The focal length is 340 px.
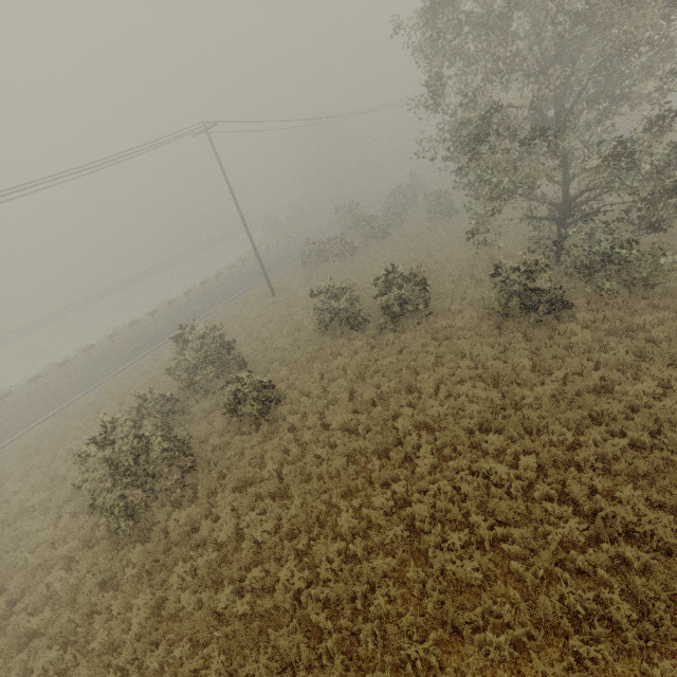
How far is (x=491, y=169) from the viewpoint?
1180cm

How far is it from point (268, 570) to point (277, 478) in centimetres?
298

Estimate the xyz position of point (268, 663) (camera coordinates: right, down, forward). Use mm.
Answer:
(-1404, 6494, 6758)

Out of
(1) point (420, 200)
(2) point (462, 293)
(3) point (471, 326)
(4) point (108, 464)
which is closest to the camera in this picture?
(4) point (108, 464)

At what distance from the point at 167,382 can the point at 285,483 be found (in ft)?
41.1

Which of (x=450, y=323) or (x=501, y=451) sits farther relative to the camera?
(x=450, y=323)

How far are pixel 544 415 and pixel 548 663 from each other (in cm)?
573

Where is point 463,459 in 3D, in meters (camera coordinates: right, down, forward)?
(3.49, 3.38, 9.44)

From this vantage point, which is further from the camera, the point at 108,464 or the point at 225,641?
the point at 108,464

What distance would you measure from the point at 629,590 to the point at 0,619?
15.8 m

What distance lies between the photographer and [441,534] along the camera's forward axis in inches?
312

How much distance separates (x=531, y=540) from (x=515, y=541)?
0.32 metres

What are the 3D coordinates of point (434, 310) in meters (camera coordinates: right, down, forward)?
(4.75, -1.39, 16.81)

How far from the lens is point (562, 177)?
38.8 feet

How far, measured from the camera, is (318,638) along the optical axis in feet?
23.3

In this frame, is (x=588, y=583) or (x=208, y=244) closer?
(x=588, y=583)

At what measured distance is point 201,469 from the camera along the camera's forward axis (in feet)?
39.1

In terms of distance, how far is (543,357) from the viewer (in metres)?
12.2

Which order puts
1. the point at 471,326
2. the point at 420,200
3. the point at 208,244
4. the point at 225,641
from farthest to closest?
1. the point at 208,244
2. the point at 420,200
3. the point at 471,326
4. the point at 225,641

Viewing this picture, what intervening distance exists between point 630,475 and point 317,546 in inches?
301

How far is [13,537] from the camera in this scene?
39.7ft
